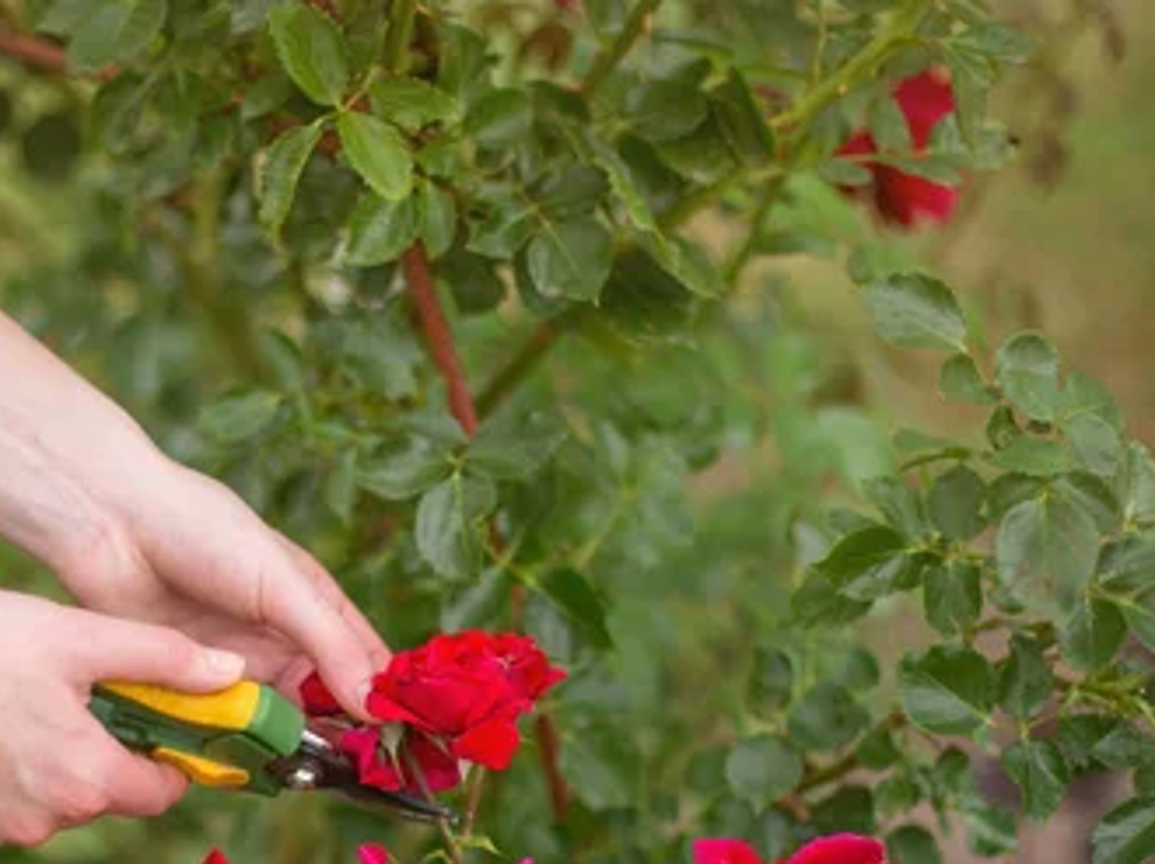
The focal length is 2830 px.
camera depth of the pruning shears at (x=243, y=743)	110 cm
